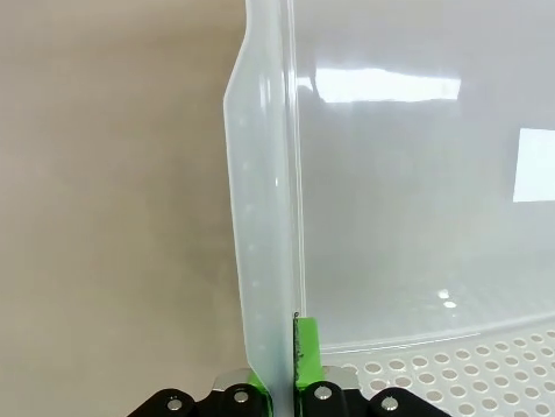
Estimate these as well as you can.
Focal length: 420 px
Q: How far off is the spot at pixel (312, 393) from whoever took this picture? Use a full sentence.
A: The camera is separated from the spot at pixel (312, 393) by 3.9 in.
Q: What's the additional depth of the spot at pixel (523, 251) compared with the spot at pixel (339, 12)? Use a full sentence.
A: Compared with the spot at pixel (339, 12), the spot at pixel (523, 251) is farther from the lens by 1.3 in.
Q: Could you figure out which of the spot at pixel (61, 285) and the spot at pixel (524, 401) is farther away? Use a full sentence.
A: Looking at the spot at pixel (61, 285) and the spot at pixel (524, 401), the one further back is the spot at pixel (61, 285).
